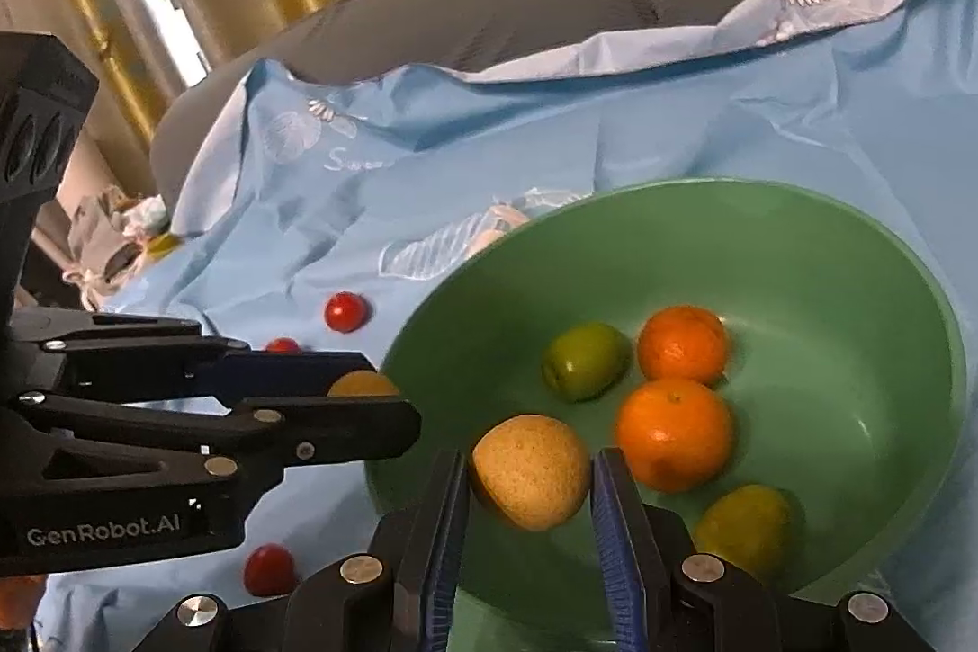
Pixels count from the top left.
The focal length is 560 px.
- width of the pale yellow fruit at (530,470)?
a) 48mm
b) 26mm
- b)
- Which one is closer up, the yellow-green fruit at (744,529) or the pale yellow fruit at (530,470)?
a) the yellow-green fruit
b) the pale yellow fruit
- b)
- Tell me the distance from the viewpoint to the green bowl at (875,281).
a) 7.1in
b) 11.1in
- a)
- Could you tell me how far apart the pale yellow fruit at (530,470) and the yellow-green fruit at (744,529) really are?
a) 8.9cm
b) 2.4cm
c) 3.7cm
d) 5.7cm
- a)
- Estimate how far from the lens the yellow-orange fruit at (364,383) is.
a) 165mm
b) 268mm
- a)
